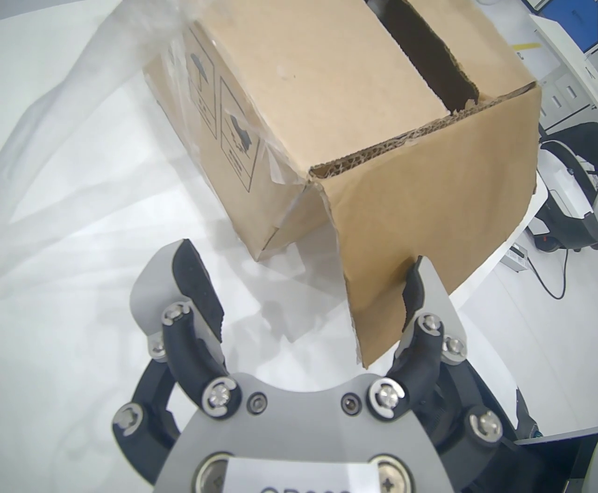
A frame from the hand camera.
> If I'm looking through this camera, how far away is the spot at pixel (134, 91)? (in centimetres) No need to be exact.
Roughly 23 centimetres.
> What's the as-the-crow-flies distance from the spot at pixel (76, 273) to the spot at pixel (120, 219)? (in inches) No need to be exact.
2 inches
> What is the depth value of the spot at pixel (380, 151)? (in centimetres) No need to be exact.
10 centimetres from the camera.
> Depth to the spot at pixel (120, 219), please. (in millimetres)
It's roughly 202 millimetres from the lens.
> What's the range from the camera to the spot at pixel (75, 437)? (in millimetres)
Close to 151 millimetres.
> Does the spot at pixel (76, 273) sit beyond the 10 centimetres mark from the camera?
Yep.
